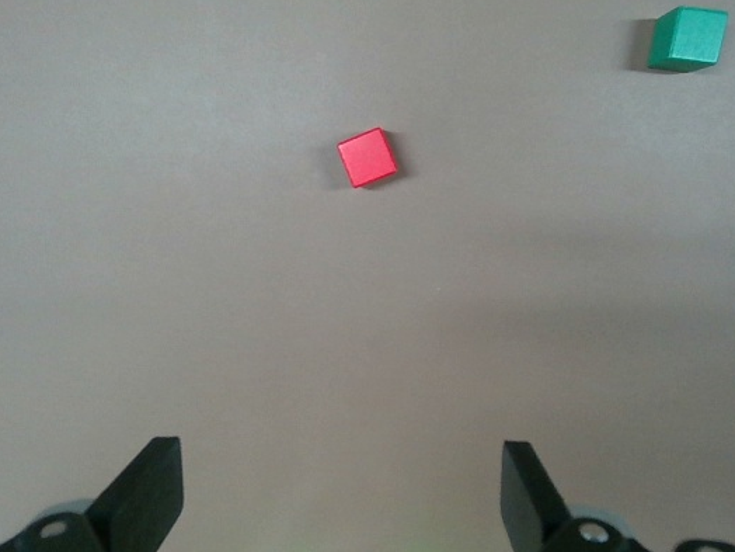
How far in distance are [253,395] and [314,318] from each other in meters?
0.128

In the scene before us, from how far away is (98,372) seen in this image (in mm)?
683

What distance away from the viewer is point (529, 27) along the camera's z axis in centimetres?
57.0

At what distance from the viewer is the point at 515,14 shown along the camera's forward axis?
0.568 m

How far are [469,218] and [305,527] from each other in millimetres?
449

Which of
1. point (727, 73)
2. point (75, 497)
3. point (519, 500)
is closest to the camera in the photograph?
point (519, 500)

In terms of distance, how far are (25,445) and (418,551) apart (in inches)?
20.81

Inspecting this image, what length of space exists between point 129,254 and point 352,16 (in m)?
0.375

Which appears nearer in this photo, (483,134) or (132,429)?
(483,134)

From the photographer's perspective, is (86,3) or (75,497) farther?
(75,497)

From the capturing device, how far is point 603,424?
65.6cm

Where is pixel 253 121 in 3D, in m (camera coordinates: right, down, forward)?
(-0.128, -0.173, 0.608)

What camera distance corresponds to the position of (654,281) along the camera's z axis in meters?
0.618

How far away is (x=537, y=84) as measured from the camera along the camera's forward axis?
582 millimetres

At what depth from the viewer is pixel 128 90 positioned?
2.000ft

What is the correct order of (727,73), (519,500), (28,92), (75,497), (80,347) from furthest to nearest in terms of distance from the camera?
1. (75,497)
2. (80,347)
3. (28,92)
4. (727,73)
5. (519,500)

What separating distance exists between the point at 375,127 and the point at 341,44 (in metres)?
0.095

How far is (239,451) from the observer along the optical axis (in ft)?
2.276

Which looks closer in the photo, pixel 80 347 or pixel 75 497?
pixel 80 347

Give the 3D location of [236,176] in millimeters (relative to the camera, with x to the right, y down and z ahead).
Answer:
(-150, -114, 622)

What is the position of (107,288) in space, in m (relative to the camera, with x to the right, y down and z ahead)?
(-0.314, 0.015, 0.659)

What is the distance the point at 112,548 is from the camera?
4.59 inches

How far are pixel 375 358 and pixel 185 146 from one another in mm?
330
